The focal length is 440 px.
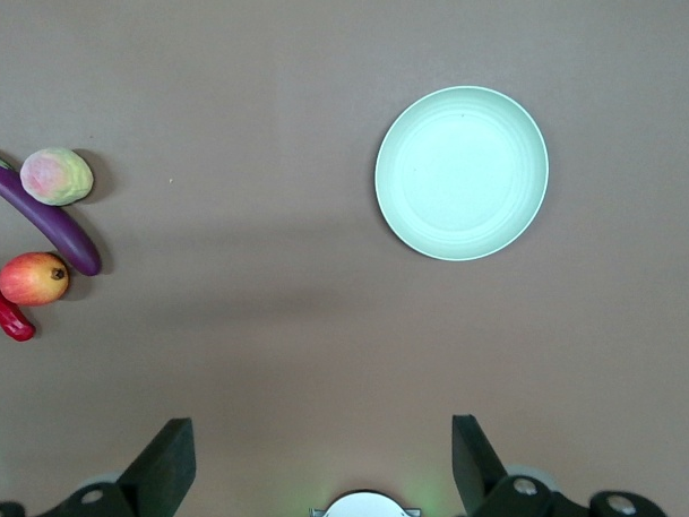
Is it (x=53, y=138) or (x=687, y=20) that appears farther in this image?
(x=53, y=138)

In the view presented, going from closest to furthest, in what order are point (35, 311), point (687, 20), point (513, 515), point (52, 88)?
point (513, 515), point (687, 20), point (52, 88), point (35, 311)

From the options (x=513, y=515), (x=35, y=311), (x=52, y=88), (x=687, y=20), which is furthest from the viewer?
(x=35, y=311)

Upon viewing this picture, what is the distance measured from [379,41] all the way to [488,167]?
8.54 inches

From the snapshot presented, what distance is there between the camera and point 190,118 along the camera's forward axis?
0.600 metres

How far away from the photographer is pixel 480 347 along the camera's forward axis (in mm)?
649

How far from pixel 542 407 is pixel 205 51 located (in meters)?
0.707

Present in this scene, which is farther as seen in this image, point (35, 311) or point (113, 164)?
point (35, 311)

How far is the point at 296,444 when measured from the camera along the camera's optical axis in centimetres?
70.6

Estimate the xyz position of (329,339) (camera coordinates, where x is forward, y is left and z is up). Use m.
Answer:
(0.661, 0.022, -0.123)

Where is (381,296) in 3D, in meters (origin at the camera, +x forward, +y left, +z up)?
(0.640, -0.055, -0.056)

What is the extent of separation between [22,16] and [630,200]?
33.40 inches

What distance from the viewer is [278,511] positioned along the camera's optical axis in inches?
29.09

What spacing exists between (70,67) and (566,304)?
76.4 centimetres

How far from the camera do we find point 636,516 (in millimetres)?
89

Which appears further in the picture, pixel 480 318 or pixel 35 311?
pixel 35 311

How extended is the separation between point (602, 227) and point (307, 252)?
0.414 meters

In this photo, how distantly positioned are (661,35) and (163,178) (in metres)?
0.676

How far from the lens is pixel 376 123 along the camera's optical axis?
586 millimetres

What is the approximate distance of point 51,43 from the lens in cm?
58.9

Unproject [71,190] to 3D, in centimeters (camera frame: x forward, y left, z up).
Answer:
(58.9, 36.5, 9.1)

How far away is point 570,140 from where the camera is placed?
574mm

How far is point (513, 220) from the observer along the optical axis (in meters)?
0.590
